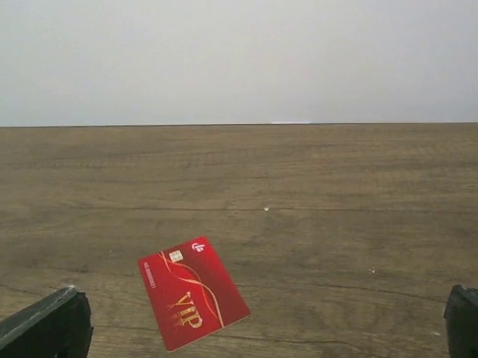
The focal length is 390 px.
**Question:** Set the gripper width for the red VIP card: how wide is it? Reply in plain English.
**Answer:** Just about 0.053 metres.

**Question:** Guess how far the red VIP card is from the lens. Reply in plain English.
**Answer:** 0.251 metres or so.

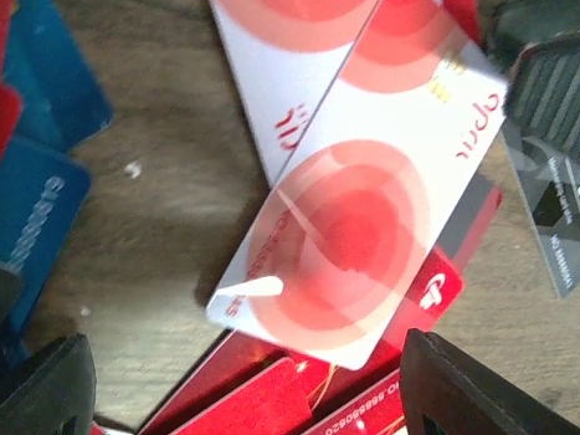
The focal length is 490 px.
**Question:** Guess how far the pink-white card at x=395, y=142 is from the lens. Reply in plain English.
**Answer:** 0.115 metres or so.

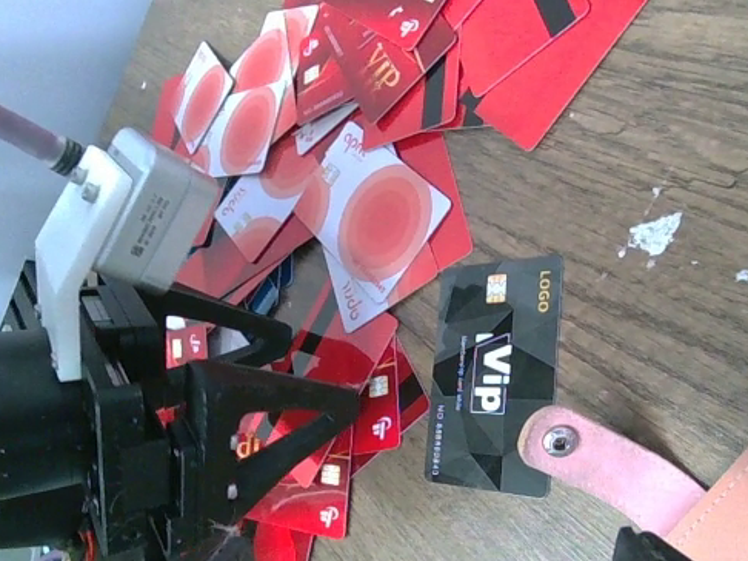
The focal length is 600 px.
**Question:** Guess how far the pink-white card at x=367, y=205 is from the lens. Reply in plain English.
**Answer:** 0.278 metres or so.

